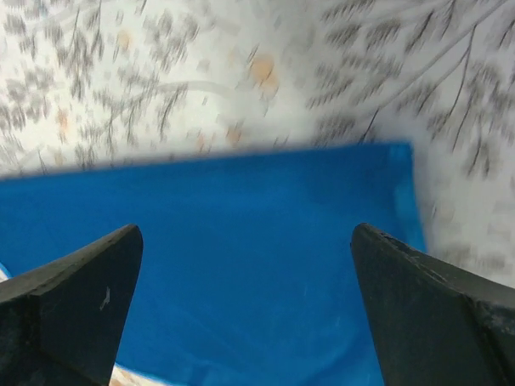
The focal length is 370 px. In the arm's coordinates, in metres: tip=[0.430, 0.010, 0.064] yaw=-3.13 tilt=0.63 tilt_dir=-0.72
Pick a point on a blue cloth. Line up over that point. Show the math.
Blue cloth: at (248, 317)
Where the gripper would land: (303, 173)
Offset right in the picture ≈ -0.036 m
Offset up in the picture ≈ -0.127 m
Picture right, in the arm's axes = (cos(yaw), sin(yaw)) = (cos(-3.13), sin(-3.13)) = (-1.000, -0.012)
Picture up, in the arm's axes = (-sin(yaw), cos(yaw)) = (0.012, -1.000)
Move = offset right × picture right + offset up × picture up = -0.036 × (-1.000, -0.012) + (-0.127) × (0.012, -1.000) = (0.034, 0.127) m
New position = tip + move = (0.430, 0.010) + (0.034, 0.127) = (0.464, 0.137) m
Distance to move = √(0.034² + 0.127²) = 0.131 m
Lined up before moving (within 0.02 m)? 0.131 ≥ 0.02, so no
